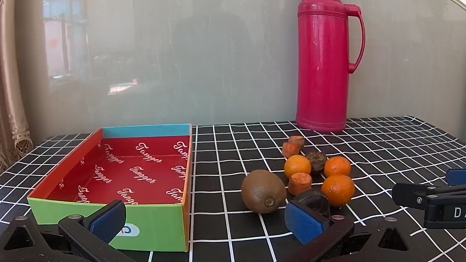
Viewed in portrait after a clockwise quarter-turn, does the tall pink thermos jug lie toward the bottom or top? bottom
Would rotating the camera to the right push the dark wrinkled fruit at [317, 159] further from the centre of view? no
With focus locked on the brown kiwi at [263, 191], does the tall pink thermos jug sit in front of the focus or behind the focus? behind the focus
